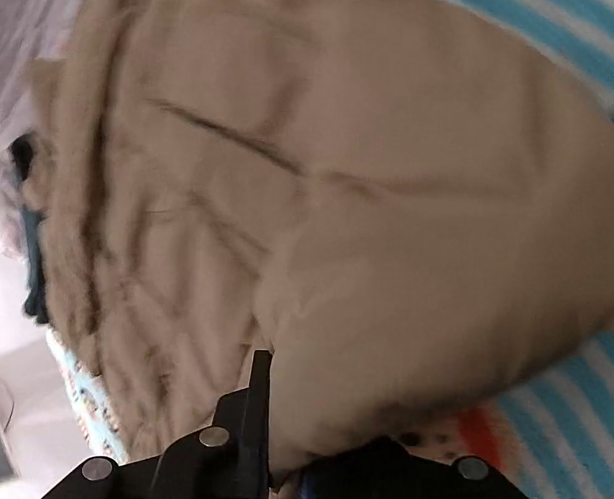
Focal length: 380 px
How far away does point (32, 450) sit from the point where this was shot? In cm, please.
114.2
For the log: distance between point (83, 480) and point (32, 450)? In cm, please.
175.4
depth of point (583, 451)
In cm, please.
8.8
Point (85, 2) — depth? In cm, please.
24.4
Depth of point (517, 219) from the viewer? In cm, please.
7.5
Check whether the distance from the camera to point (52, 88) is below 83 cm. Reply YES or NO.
YES
